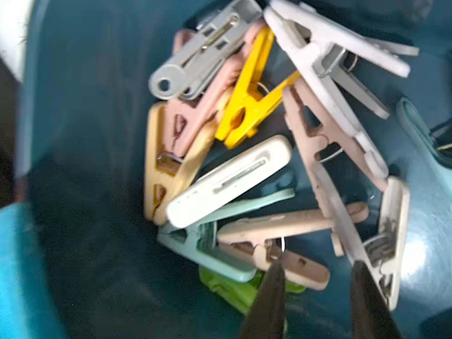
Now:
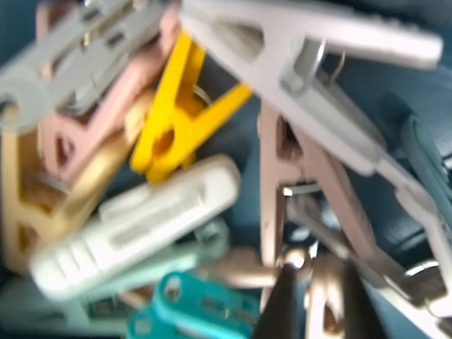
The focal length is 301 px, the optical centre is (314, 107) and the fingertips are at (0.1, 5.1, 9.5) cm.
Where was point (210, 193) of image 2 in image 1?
[272, 157]
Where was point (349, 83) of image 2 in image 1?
[361, 74]
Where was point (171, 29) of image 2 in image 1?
[251, 40]
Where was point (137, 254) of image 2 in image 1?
[227, 199]
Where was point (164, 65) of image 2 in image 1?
[243, 65]
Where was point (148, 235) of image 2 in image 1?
[233, 186]
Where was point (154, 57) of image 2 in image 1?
[239, 59]
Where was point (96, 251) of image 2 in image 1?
[202, 193]
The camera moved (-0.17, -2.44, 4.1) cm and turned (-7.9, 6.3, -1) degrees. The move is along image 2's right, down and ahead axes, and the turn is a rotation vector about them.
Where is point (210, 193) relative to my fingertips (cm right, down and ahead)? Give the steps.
Match in image 1: (272, 157)
Lens distortion: small
With the camera's turn undone = (272, 157) rotated by (7.9, -6.3, 1) degrees = (238, 115)
Parallax in y = 115 − 193 = -78 px
Pixels from centre = 115 − 107 = 8 px
Depth = (focal length × move down − pixels from centre × move ahead) ÷ parallax = (301 × (-2.44) − 8 × 4.1) ÷ (-78) = (-734.44 − 32.8) ÷ (-78) = -767.24 ÷ (-78) = 9.8 cm
Right of the camera ≈ -3.4 cm
Down from the camera ≈ 2.6 cm
Offset = (right, down, depth) − fingertips = (-3.4, 2.6, 9.8) − (0.1, 5.1, 9.5) = (-3.5, -2.5, 0.3) cm
Between the fingers? no
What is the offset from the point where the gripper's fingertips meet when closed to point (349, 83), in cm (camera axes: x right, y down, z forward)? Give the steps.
Match in image 1: (361, 74)
Lens distortion: small
With the camera's turn undone = (361, 74) rotated by (7.9, -6.3, 1) degrees = (329, 32)
Parallax in y = 32 − 83 = -51 px
Pixels from centre = 32 − 107 = -75 px
Depth = (focal length × move down − pixels from centre × move ahead) ÷ parallax = (301 × (-2.44) − (-75) × 4.1) ÷ (-51) = (-734.44 − (-307.5)) ÷ (-51) = -426.94 ÷ (-51) = 8.4 cm
Right of the camera = (x − centre x) × depth ÷ focal length = (349 − 314) × 8.4 ÷ 301 = 1.0 cm
Down from the camera = (y − centre y) × depth ÷ focal length = (83 − 107) × 8.4 ÷ 301 = -0.7 cm
Offset = (right, down, depth) − fingertips = (1.0, -0.7, 8.4) − (0.1, 5.1, 9.5) = (0.9, -5.8, -1.1) cm
Between the fingers? no
